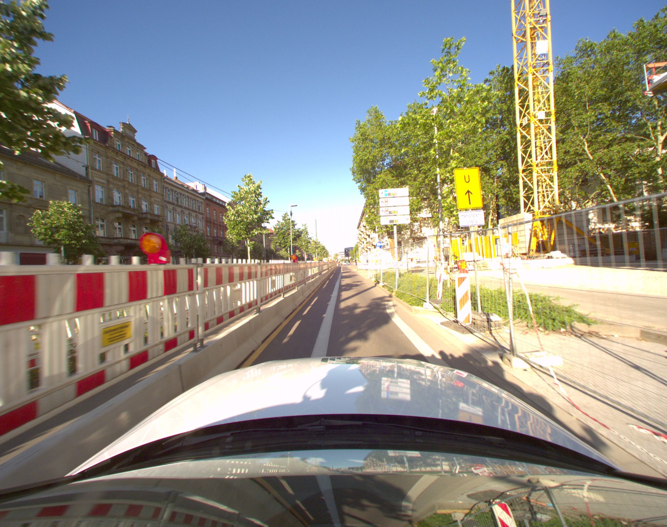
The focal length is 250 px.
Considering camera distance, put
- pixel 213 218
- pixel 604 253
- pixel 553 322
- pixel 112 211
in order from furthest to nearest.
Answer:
1. pixel 213 218
2. pixel 112 211
3. pixel 604 253
4. pixel 553 322

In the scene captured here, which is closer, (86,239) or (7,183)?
(7,183)

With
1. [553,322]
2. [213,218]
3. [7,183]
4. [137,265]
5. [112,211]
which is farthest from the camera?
[213,218]

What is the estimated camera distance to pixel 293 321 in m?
6.75

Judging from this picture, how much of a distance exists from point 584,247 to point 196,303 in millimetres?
30172

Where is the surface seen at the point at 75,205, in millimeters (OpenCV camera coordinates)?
(-29541, -6266, 28042)

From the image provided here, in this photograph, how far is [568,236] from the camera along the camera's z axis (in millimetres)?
22652

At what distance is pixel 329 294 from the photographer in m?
11.9

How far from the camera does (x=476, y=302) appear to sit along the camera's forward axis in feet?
21.1

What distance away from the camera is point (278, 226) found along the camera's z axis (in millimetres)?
22750

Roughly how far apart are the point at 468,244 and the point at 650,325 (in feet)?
80.8

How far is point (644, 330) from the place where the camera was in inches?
165

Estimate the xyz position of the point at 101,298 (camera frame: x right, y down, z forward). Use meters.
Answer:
(-1.76, 0.27, 1.85)

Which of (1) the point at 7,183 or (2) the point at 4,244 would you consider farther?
(2) the point at 4,244

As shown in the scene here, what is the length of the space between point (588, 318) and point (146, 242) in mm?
41153

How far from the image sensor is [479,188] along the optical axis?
5.88 metres

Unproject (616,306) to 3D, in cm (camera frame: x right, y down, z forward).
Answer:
(673, 106, 603)

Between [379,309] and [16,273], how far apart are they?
33669 millimetres

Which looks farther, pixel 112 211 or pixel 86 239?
pixel 112 211

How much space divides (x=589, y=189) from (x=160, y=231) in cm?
6944

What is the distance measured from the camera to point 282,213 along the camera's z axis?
22.5 metres

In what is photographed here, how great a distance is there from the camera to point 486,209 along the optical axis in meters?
40.4

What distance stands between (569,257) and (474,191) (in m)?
20.9
